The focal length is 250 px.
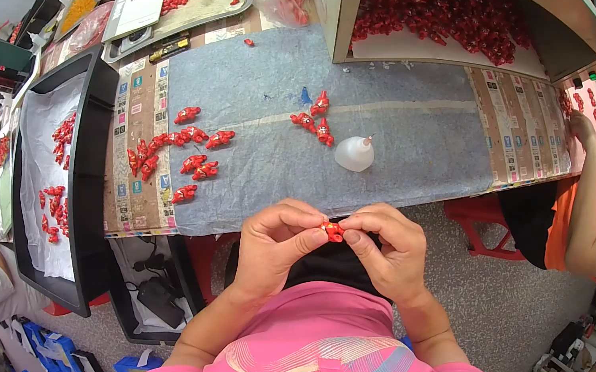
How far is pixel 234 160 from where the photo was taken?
326mm

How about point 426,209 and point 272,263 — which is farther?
point 426,209

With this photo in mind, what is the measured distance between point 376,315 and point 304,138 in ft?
1.02

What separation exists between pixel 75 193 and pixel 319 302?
1.350ft

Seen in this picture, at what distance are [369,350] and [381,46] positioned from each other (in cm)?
41.0

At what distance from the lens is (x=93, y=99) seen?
0.27 m

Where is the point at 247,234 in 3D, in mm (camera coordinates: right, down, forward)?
(-53, 51, 253)

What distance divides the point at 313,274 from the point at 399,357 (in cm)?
22.7

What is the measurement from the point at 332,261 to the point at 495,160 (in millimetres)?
341

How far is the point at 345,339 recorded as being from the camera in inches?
9.49

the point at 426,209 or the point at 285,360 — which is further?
the point at 426,209

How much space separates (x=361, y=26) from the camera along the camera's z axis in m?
0.31

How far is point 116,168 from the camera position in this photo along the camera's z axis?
333 millimetres

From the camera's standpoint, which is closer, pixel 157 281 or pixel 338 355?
pixel 338 355

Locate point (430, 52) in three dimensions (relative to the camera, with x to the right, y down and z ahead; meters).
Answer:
(0.220, -0.222, 0.317)

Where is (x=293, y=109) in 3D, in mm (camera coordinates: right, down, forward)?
(-5, -105, 327)

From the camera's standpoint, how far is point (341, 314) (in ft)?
1.10

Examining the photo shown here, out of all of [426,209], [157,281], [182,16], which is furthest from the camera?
[426,209]

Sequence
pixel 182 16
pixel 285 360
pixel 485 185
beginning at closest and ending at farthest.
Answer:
pixel 285 360 → pixel 485 185 → pixel 182 16

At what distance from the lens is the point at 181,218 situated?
1.065ft

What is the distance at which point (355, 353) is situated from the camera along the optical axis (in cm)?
22.1

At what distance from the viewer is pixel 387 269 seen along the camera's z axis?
21.9 centimetres

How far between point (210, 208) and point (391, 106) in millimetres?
294
